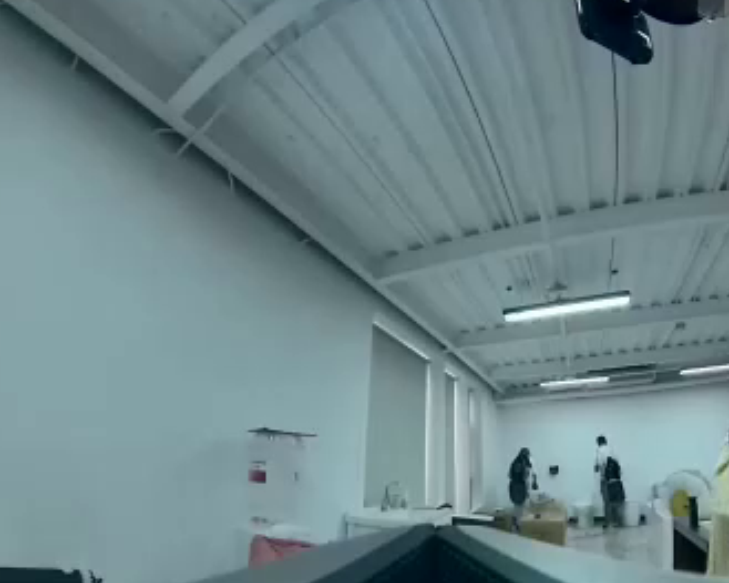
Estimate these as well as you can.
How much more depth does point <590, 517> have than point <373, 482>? Something like 1.03 m.
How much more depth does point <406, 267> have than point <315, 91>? Something like 1.03 m.
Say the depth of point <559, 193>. Estimated at 1.97 m.
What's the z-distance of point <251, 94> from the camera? 1.71 m from the camera.
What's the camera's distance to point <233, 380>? Close to 1.74 m.
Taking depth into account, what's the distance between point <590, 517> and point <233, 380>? Approximately 5.35 m.
